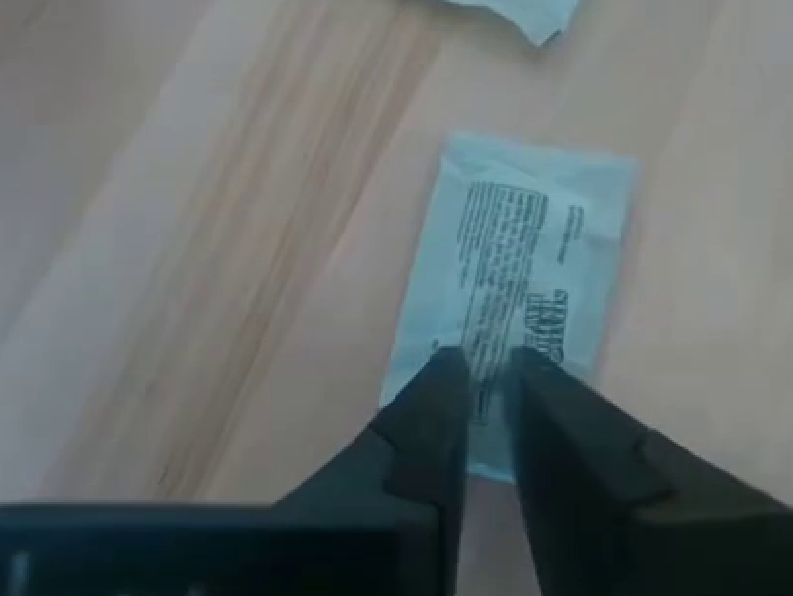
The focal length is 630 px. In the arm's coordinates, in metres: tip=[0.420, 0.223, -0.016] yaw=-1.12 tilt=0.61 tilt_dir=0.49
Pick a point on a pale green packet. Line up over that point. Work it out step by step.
Pale green packet: at (518, 247)
Going straight down, the gripper lands at: (486, 394)
Offset right in the picture ≈ 0.005 m
Offset up in the picture ≈ 0.021 m
Picture right, in the arm's axes = (cos(yaw), sin(yaw)) = (cos(-1.12), sin(-1.12)) = (0.436, -0.900)
Picture up, in the arm's axes = (-sin(yaw), cos(yaw)) = (0.900, 0.436)
Move = offset right × picture right + offset up × picture up = 0.005 × (0.436, -0.900) + 0.021 × (0.900, 0.436) = (0.021, 0.005) m
New position = tip + move = (0.420, 0.223) + (0.021, 0.005) = (0.441, 0.228) m
Length of the move = √(0.021² + 0.005²) = 0.022 m
Already lined up (within 0.02 m)? 0.022 ≥ 0.02, so no
